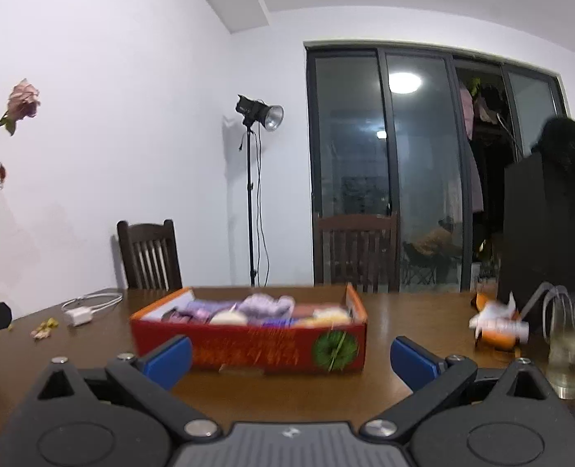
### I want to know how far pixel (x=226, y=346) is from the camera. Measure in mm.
~368 millimetres

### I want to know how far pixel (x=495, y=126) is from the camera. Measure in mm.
~2451 millimetres

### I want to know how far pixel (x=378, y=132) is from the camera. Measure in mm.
~2140 millimetres

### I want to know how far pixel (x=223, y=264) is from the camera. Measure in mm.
~2094 millimetres

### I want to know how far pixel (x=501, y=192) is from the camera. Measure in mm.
~2478 millimetres

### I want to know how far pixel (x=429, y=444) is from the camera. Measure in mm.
~41 millimetres

